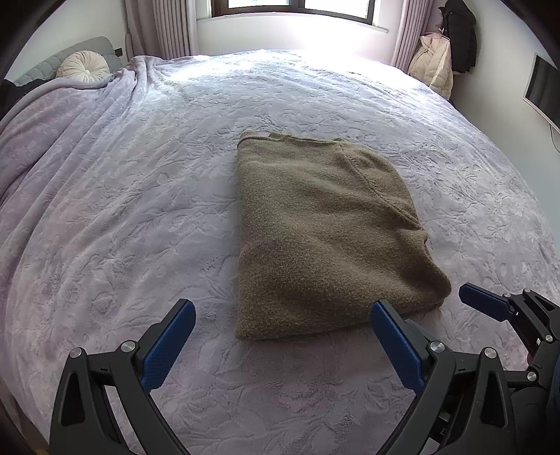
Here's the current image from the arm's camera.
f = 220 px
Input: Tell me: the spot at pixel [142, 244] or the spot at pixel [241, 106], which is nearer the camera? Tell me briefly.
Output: The spot at pixel [142, 244] is nearer the lens.
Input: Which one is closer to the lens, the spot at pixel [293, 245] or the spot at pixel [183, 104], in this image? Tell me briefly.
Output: the spot at pixel [293, 245]
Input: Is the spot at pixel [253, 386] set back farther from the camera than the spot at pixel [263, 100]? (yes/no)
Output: No.
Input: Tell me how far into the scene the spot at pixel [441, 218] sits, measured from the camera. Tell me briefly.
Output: Approximately 9.7 inches.
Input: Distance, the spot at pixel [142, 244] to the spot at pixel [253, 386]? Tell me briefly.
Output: 7.8 inches or so.
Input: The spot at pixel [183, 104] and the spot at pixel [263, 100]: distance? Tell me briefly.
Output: Approximately 9.0 inches.
